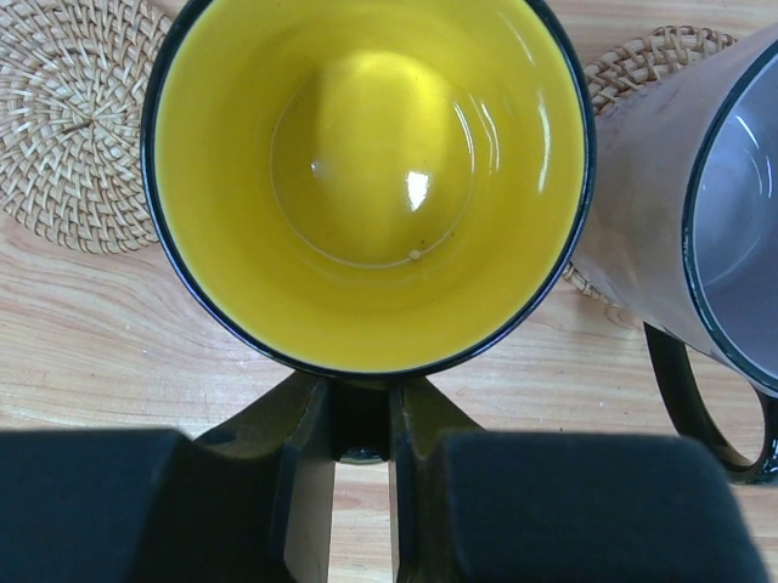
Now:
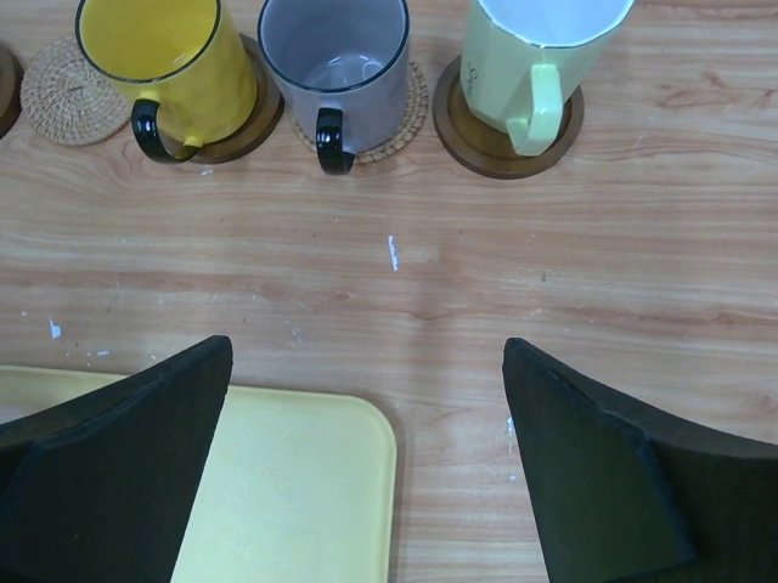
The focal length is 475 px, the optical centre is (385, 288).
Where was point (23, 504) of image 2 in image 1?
on the gripper
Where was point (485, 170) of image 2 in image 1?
out of view
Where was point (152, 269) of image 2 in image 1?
hidden
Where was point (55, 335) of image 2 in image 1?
hidden
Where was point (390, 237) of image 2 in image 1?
hidden
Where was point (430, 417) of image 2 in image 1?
out of view
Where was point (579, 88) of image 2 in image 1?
out of view
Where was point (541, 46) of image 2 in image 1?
out of view
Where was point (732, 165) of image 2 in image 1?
out of view
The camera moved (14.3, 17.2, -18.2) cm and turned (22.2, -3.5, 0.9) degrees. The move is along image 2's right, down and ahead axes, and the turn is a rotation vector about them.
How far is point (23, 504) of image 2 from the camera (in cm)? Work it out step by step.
In image 1: it moves with the camera, so can't triangulate
Estimated depth ≈ 6.5 cm
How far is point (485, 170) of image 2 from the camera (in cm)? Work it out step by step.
In image 1: out of view, so can't triangulate
Estimated depth ≈ 34.0 cm
